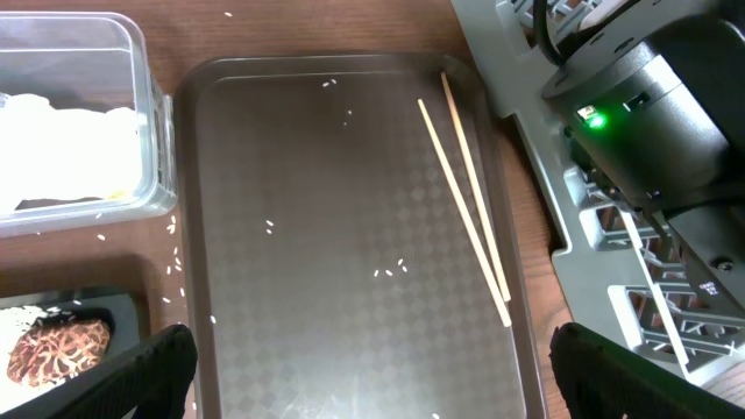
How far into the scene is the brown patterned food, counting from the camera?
26.7 centimeters
